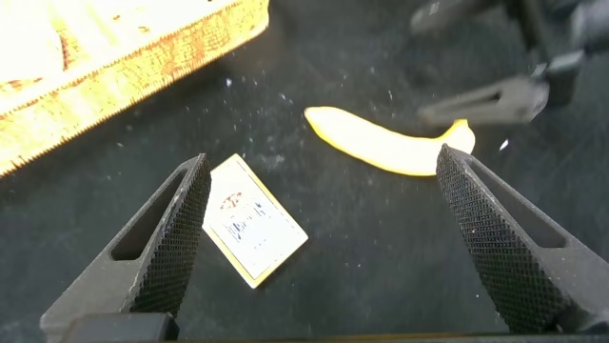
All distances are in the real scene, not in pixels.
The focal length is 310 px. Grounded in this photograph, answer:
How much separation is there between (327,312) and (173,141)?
201mm

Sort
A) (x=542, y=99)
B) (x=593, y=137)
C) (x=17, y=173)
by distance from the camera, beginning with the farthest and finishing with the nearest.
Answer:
(x=593, y=137)
(x=17, y=173)
(x=542, y=99)

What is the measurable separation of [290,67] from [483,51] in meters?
0.26

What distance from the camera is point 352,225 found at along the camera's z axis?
286 mm

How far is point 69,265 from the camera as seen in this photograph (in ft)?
0.77

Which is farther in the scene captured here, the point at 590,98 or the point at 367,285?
the point at 590,98

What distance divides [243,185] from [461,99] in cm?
17.8

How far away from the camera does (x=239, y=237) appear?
248mm

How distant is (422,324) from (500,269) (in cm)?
22.1

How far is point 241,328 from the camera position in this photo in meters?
0.24

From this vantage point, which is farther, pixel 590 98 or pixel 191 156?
pixel 590 98

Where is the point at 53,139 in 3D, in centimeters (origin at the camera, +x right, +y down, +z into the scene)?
(-20.1, -2.5, 24.9)

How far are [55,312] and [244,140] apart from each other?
23.5cm

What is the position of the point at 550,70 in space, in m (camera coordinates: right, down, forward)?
(0.151, -0.060, 0.183)

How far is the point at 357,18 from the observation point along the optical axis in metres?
0.37

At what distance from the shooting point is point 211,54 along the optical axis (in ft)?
1.00

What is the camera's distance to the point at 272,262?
248 mm

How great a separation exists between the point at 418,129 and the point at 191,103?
0.780 ft

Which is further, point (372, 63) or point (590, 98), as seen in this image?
point (590, 98)

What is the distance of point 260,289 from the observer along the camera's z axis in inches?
9.97

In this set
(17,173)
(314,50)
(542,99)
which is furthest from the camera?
(314,50)

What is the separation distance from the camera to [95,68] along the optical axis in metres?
0.22

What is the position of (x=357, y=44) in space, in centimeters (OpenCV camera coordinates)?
(6.8, -14.7, 35.8)
